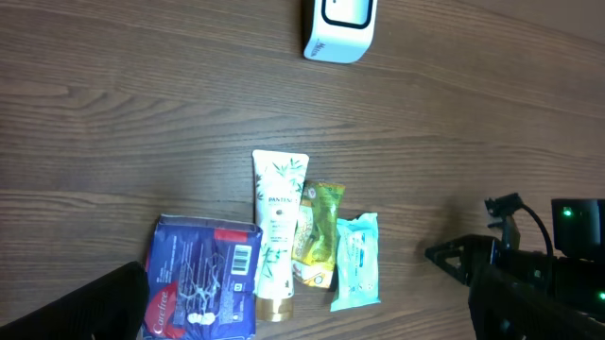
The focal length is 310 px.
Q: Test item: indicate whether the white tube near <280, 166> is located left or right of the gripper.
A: left
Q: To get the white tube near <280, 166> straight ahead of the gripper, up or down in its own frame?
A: down
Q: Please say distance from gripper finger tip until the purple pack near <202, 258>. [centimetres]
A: 27.1
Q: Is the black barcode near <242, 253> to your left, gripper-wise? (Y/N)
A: Y
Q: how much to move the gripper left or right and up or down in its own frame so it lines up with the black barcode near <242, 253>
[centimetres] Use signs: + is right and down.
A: [-7.0, 16.6]
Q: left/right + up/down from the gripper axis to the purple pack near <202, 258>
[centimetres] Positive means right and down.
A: [-11.1, 16.1]
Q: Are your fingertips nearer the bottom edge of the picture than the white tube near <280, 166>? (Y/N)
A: Y
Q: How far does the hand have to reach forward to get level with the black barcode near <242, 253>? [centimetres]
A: 20.3
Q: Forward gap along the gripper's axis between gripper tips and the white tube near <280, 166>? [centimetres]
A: 30.2
